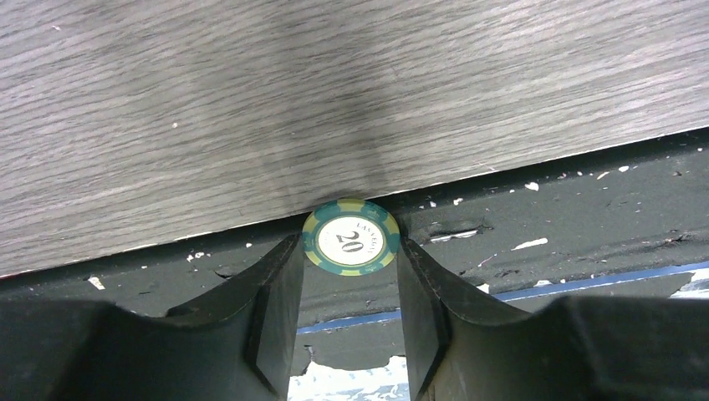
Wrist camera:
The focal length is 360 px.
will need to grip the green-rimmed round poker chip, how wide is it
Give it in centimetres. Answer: 3.8 cm
